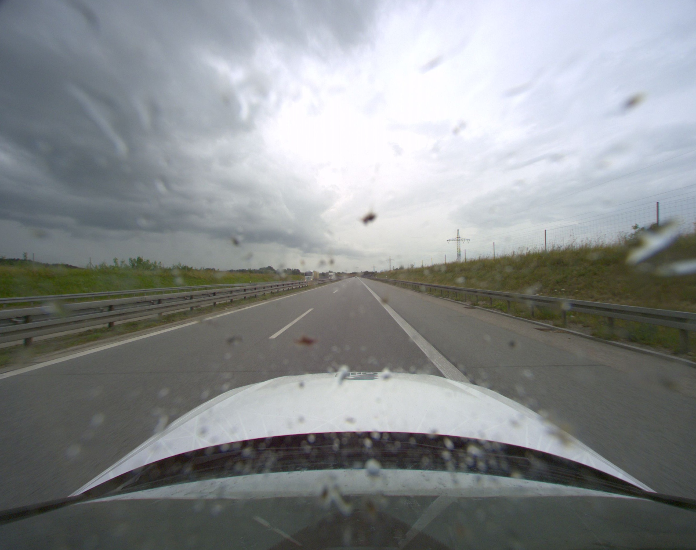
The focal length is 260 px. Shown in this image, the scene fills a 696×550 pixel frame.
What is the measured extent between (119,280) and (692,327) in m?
36.9

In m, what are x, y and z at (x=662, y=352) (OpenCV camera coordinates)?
(5.74, 1.45, 4.84)

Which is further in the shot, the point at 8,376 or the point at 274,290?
the point at 274,290

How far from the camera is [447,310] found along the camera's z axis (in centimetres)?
1077

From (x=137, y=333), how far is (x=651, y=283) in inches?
587

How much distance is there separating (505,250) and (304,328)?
660 inches

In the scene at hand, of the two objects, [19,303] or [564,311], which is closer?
[564,311]

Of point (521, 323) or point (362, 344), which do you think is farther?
point (521, 323)

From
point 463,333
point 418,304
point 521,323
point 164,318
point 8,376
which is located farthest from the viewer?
point 418,304

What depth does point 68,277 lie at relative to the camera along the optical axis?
22.4 meters

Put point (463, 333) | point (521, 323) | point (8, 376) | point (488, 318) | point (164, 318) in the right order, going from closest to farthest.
point (8, 376) < point (463, 333) < point (521, 323) < point (488, 318) < point (164, 318)

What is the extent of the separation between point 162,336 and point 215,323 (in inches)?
88.1

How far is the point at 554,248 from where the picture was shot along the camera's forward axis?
13.2 meters

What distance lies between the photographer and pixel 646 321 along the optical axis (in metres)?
5.19

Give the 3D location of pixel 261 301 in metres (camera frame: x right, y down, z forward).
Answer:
(-6.31, 1.92, 17.94)

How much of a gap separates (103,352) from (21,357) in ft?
4.44

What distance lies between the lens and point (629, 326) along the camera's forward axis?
576 cm

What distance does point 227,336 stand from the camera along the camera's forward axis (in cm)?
694

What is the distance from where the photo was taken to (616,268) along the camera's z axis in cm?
901

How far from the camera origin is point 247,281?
60712mm

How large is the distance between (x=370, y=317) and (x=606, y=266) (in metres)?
8.82

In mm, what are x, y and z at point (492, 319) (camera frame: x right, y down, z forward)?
(4636, 1530, 8677)

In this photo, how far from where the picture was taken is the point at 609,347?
5489 mm
